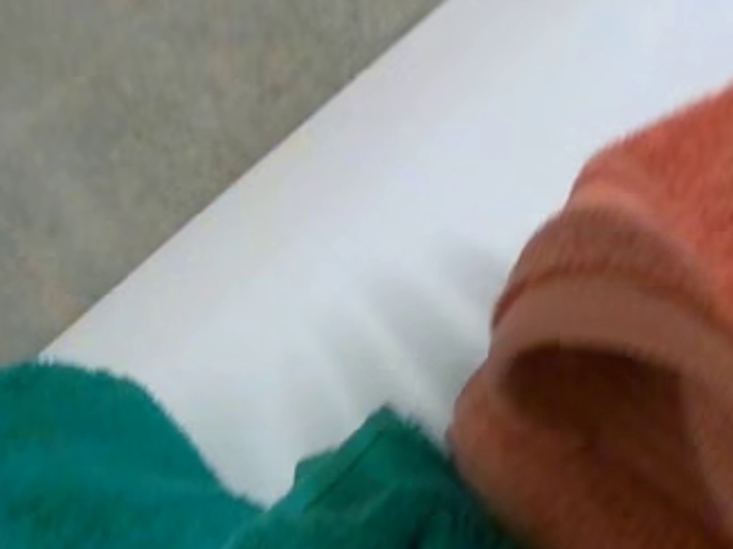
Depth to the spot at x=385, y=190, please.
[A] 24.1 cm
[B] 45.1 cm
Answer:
B
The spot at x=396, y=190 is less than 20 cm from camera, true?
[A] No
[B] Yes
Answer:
A
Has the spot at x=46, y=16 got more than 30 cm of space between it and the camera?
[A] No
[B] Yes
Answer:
B
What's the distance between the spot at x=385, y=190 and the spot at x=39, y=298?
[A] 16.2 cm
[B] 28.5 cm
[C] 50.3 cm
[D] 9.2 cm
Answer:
B
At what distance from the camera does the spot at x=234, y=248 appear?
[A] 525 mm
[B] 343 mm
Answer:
A
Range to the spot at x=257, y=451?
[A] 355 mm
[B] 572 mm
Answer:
A
